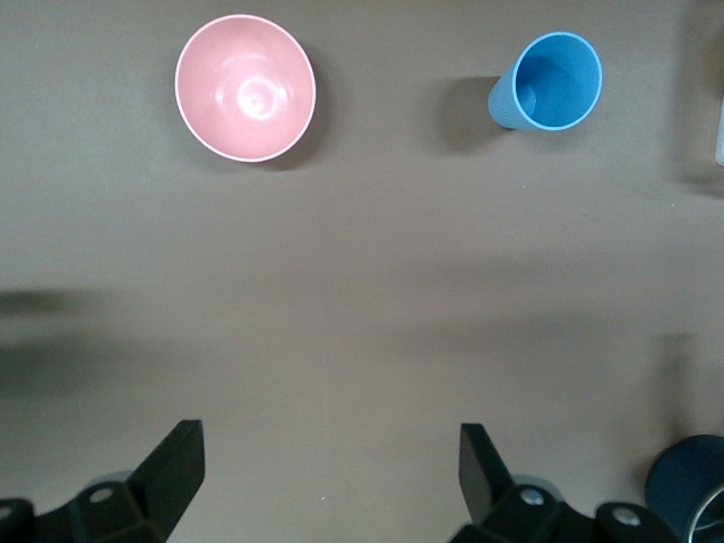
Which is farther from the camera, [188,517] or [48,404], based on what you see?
[188,517]

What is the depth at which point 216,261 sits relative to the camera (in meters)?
0.511

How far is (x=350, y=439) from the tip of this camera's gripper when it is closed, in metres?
0.435

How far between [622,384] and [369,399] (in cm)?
33.7

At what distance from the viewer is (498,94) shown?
44.5cm

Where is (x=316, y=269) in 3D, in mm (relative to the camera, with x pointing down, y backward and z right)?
(-4, -520, -58)

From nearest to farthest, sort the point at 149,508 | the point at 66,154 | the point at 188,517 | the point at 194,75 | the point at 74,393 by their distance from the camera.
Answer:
the point at 149,508 → the point at 194,75 → the point at 66,154 → the point at 74,393 → the point at 188,517

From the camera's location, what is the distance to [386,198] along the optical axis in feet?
1.667

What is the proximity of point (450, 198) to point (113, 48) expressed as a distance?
0.400 meters

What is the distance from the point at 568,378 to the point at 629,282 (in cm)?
14.5

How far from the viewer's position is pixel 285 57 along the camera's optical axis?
1.442 feet

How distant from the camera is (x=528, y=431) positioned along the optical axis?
22.93 inches

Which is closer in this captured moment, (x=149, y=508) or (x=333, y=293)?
(x=149, y=508)

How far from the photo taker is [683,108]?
0.507 m

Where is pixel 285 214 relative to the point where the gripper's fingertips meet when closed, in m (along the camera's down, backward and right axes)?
(-0.128, -0.341, -0.080)

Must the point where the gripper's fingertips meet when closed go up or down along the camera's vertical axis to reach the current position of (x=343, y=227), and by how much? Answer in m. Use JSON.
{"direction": "up", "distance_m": 0.113}

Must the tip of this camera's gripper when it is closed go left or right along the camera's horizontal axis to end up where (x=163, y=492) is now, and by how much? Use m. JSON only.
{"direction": "left", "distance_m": 0.045}

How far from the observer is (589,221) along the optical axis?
528 millimetres

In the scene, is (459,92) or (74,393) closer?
(459,92)

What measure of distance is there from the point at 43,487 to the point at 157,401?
19.4cm

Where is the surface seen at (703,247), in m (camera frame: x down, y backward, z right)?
(-0.033, -0.543, 0.424)

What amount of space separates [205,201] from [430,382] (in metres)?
0.351

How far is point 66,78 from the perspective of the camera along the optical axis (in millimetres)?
462

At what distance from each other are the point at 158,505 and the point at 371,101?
1.480 feet

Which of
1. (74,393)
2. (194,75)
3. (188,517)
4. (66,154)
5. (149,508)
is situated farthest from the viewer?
(188,517)

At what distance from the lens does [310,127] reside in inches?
19.18

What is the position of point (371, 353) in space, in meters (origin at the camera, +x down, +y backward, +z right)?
(0.100, -0.546, 0.008)
